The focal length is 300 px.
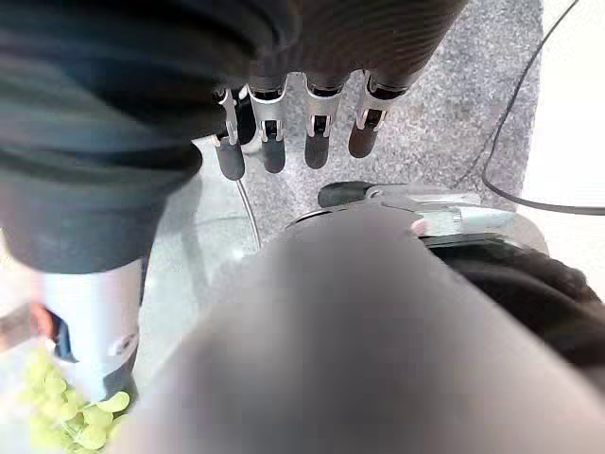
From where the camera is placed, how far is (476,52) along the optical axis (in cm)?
56.5

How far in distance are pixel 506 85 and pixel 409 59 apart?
0.656 metres

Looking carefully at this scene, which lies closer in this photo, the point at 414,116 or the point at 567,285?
the point at 567,285

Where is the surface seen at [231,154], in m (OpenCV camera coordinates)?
(-0.032, -0.048, 0.166)

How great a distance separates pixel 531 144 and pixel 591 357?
693 mm

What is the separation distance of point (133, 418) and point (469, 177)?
689 millimetres

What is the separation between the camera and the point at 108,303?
7.4 cm

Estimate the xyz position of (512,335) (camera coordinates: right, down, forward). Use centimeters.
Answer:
(4.6, 1.9, 6.1)

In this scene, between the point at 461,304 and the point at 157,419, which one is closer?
the point at 157,419

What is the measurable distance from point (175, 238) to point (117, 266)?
2.287 feet

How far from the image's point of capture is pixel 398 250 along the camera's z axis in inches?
3.71

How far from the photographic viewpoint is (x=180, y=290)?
2.473 feet

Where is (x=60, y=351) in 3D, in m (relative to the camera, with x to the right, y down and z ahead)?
(-0.063, 0.031, 0.084)

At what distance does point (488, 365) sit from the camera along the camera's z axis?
2.16 inches

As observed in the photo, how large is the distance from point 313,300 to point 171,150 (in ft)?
0.148

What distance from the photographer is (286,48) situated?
6.9cm

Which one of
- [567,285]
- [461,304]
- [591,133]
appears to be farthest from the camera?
[591,133]

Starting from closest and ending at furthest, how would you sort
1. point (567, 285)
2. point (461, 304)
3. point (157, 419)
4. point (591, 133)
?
point (157, 419)
point (461, 304)
point (567, 285)
point (591, 133)

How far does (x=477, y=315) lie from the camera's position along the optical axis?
66 mm

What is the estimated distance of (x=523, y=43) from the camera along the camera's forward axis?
551 mm

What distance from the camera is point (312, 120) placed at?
143 millimetres

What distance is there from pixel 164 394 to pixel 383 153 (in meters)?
0.646

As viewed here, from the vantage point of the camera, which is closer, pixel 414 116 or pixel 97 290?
pixel 97 290
